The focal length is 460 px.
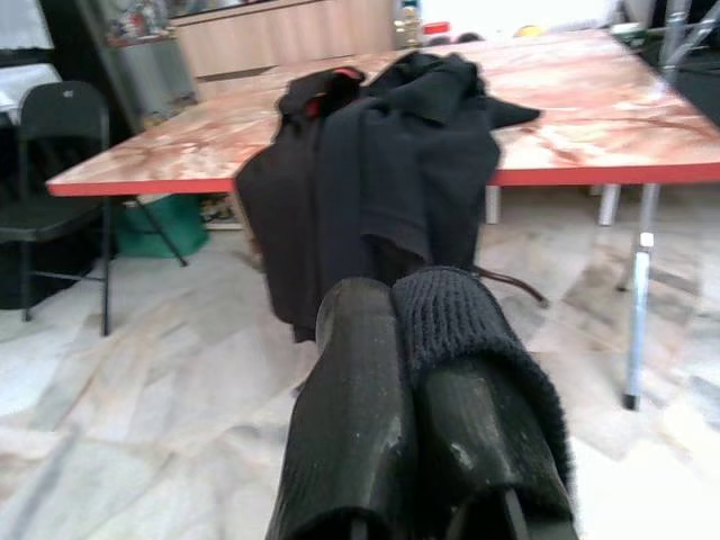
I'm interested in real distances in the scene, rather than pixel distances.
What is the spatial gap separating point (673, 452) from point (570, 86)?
2.473 feet

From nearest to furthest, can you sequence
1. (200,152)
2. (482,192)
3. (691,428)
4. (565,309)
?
(482,192) < (200,152) < (691,428) < (565,309)

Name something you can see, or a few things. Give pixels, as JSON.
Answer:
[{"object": "black chair", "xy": [52, 125]}]

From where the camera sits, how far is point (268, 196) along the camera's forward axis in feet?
1.670

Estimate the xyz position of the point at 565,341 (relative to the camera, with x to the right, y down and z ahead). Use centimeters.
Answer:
(52.5, 18.9, 119.4)

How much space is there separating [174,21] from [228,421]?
1.160 metres

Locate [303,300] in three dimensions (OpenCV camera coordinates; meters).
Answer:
(-0.076, 0.039, 0.564)

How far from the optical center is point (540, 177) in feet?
1.544

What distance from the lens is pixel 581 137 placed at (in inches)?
20.27

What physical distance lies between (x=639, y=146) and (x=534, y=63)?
0.467m

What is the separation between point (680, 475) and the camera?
2.899 feet

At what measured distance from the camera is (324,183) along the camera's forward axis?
1.525 ft

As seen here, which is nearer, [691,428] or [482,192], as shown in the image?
[482,192]

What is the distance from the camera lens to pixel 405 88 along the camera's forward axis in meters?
0.482

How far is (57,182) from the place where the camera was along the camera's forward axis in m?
0.712

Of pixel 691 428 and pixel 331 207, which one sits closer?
pixel 331 207

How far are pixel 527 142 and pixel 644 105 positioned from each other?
0.626 ft

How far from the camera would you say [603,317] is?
4.103 ft
